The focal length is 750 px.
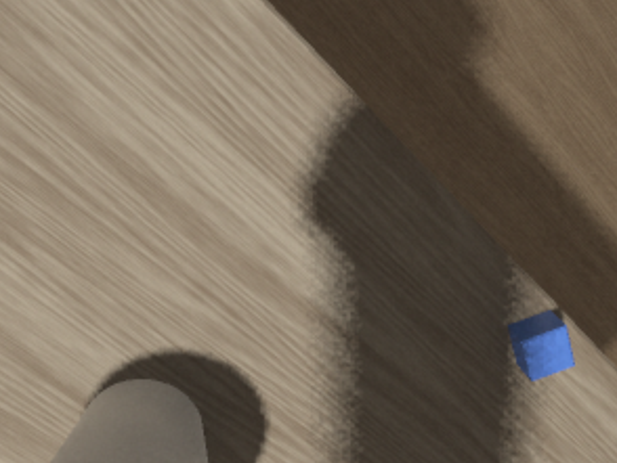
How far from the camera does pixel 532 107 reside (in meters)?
1.310

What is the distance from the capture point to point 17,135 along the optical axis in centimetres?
32.9

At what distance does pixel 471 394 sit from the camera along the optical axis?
37.7cm

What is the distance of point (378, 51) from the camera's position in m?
1.267

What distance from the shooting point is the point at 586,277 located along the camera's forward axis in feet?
4.593

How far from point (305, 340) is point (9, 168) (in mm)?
145

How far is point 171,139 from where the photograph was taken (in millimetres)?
334

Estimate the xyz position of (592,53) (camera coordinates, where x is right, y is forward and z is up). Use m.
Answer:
(0.493, 1.295, 0.308)

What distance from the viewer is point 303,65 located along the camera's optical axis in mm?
331

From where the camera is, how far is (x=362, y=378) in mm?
369

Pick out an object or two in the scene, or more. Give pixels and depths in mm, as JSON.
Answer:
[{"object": "block", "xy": [542, 344], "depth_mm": 347}]

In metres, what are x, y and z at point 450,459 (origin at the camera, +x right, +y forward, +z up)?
(0.076, 0.386, -0.123)
